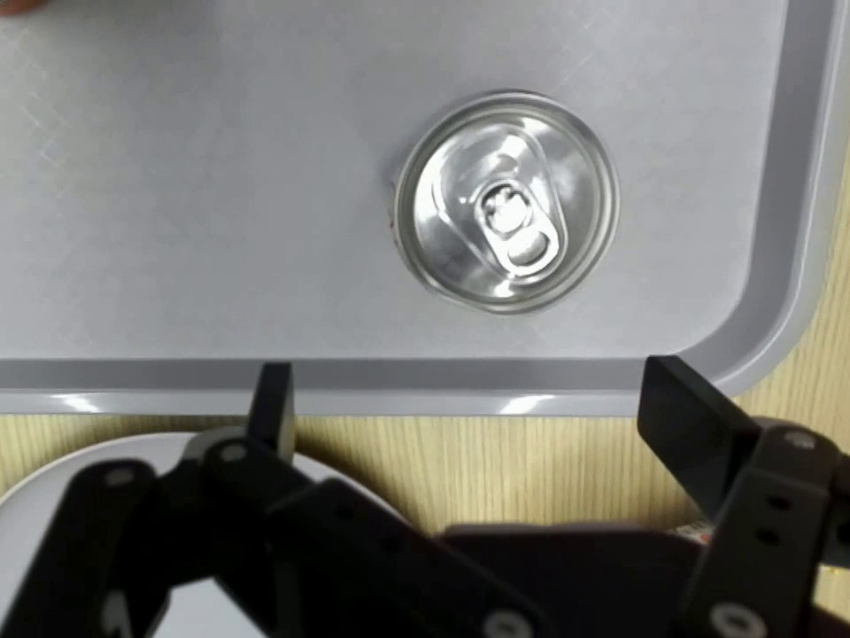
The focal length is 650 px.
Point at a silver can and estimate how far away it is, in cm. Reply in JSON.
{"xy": [506, 187], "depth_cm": 15.7}
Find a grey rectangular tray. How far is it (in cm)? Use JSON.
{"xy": [81, 187], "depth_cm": 26.8}
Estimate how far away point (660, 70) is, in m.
0.242
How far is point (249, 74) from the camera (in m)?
0.252
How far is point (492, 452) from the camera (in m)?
0.291
